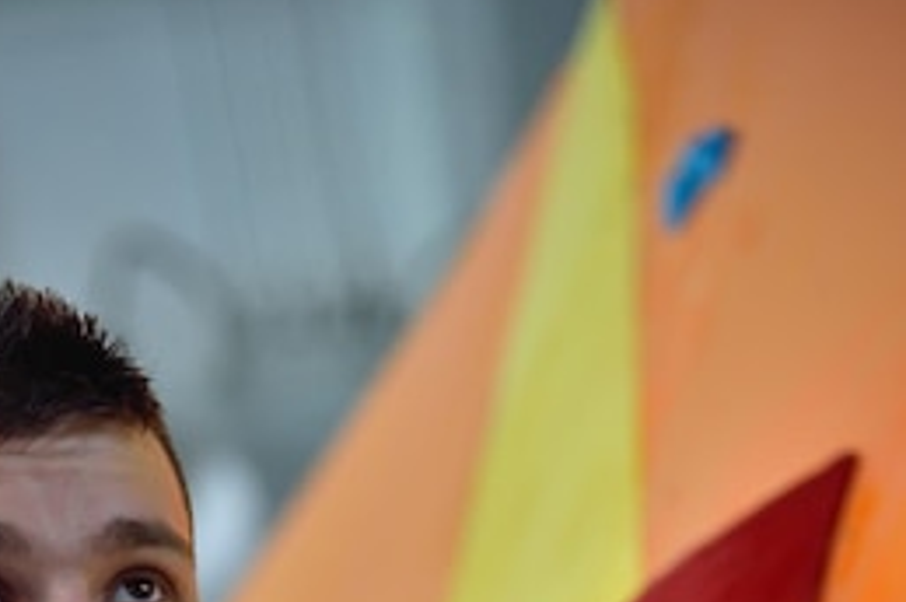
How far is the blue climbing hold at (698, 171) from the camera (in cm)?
375.2
